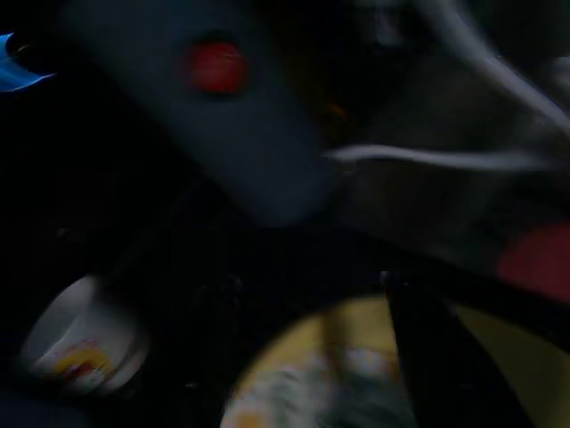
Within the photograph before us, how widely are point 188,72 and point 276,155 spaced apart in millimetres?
98

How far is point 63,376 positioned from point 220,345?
0.31m

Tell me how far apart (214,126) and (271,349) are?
0.17m

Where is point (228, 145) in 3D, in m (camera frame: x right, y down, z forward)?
(-0.049, -0.054, 0.294)

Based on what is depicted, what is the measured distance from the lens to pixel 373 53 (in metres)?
0.47

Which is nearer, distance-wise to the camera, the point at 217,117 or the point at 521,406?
the point at 521,406

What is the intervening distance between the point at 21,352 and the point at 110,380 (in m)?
0.08

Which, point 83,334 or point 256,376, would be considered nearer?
point 256,376

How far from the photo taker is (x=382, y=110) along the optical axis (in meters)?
0.42

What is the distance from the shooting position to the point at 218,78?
0.26 meters

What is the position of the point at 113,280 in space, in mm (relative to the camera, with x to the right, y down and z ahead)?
(-192, 73, 395)

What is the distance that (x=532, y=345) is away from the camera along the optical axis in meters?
0.15

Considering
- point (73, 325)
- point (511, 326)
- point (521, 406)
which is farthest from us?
point (73, 325)

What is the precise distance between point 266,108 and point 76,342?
252 millimetres

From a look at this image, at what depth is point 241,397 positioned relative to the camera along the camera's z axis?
0.21m

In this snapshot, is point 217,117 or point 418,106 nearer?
point 217,117

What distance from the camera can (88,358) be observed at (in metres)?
0.31

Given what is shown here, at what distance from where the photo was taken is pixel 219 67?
256 mm

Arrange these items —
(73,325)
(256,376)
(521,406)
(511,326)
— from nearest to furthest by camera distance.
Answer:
1. (521,406)
2. (511,326)
3. (256,376)
4. (73,325)

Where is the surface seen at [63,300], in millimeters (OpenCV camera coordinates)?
(-218, 83, 348)

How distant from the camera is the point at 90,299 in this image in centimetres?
32.2

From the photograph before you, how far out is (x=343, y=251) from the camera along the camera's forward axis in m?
0.30

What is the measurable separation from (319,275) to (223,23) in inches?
7.88
